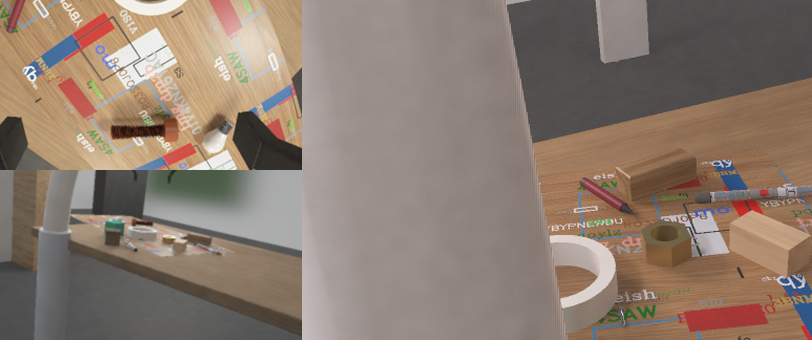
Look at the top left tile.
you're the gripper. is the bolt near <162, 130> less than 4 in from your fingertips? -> no
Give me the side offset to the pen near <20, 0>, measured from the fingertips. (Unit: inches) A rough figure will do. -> left: 5 in
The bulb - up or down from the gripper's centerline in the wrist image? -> down
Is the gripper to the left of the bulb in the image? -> yes
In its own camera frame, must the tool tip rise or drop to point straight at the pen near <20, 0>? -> up
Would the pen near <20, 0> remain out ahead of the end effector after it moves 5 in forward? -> yes
